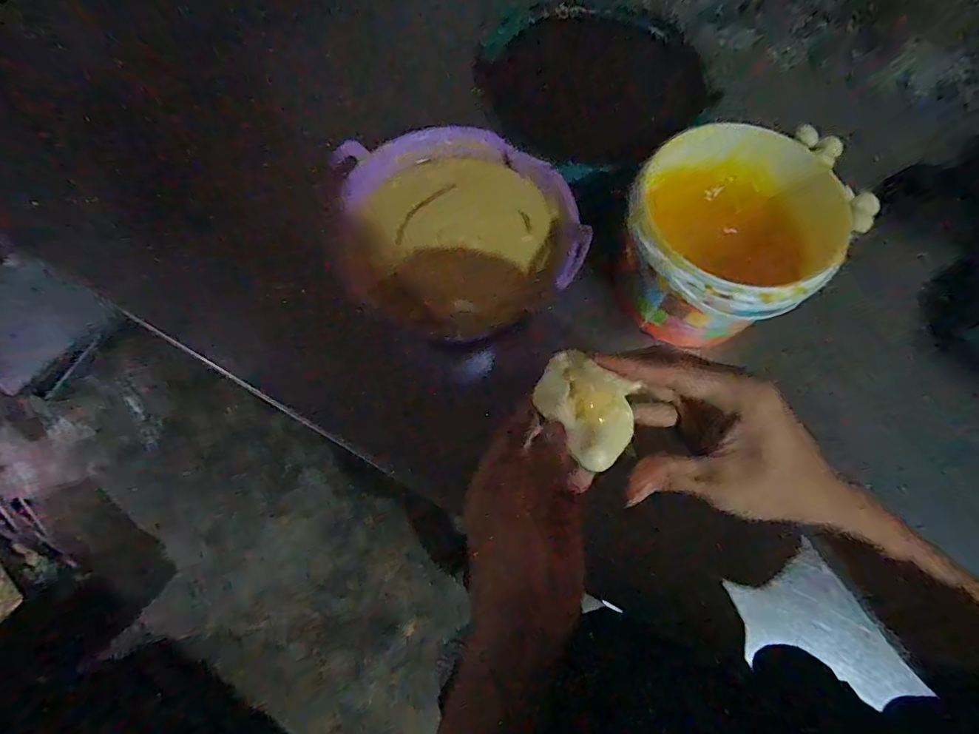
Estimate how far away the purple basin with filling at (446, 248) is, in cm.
58.5
